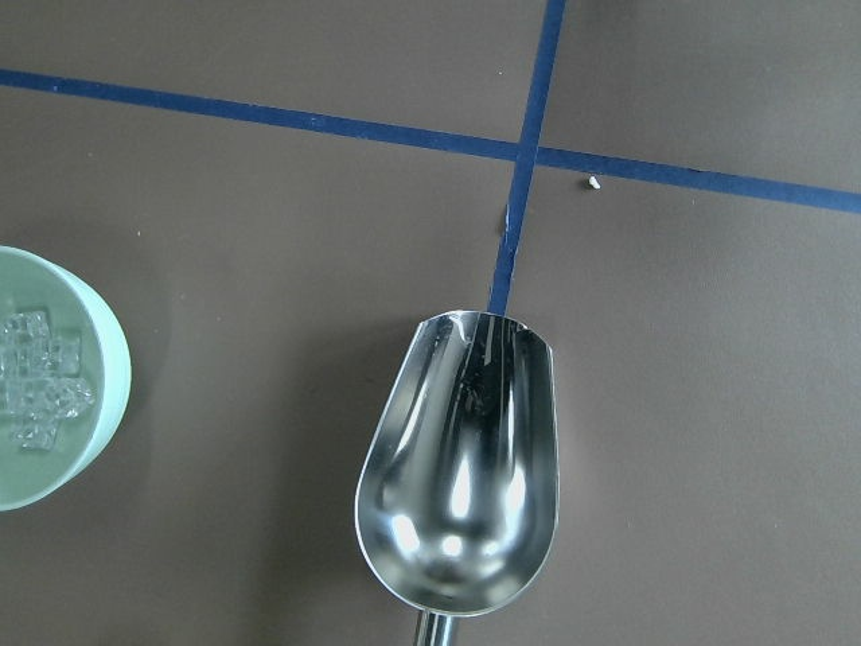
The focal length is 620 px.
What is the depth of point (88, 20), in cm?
37.3
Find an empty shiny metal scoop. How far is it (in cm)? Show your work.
Location: (458, 466)
Opposite edges: (422, 610), (518, 323)
Apparent size = √((518 − 422)² + (610 − 323)²) = 303 px
Actual size ≈ 14.7 cm
Distance = focal length × actual size / apparent size = 620 × 14.7 / 303 = 30.1 cm
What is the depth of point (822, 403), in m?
0.319
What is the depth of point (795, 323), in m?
0.321
